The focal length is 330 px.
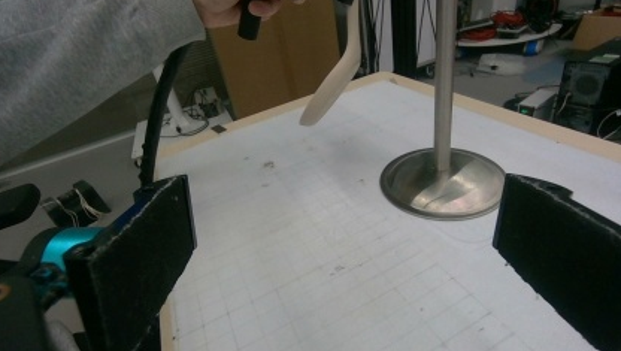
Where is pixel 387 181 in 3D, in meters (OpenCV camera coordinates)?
(0.097, 0.008, 0.411)

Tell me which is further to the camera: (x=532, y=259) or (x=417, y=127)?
(x=417, y=127)

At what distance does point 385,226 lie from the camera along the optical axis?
0.351 metres

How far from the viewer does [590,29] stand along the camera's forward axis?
2363mm

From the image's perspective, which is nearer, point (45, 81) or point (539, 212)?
point (539, 212)

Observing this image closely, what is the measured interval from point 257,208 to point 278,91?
5.606 ft

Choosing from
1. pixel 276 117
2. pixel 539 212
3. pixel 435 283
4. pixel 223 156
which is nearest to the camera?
pixel 539 212

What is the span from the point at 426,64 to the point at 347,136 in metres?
2.284

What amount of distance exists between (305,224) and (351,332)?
141mm

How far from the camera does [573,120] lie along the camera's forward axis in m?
1.531

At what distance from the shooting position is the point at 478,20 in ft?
9.937

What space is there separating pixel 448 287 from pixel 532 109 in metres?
1.789

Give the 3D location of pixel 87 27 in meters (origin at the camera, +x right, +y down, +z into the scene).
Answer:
(-0.210, -0.139, 0.301)

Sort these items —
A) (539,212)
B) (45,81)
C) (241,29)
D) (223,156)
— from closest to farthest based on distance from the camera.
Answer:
1. (539,212)
2. (45,81)
3. (241,29)
4. (223,156)

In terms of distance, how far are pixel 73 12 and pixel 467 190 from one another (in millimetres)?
437

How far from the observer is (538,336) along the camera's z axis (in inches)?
9.12

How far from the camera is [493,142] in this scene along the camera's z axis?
0.445 m

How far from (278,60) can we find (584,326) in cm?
202.0

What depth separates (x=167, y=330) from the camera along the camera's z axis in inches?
11.46

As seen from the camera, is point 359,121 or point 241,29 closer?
point 241,29

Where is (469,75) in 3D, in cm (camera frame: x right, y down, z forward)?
(128.9, -81.2, 262.3)

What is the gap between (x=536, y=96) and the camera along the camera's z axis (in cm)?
175.5

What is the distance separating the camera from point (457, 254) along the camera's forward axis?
303 millimetres
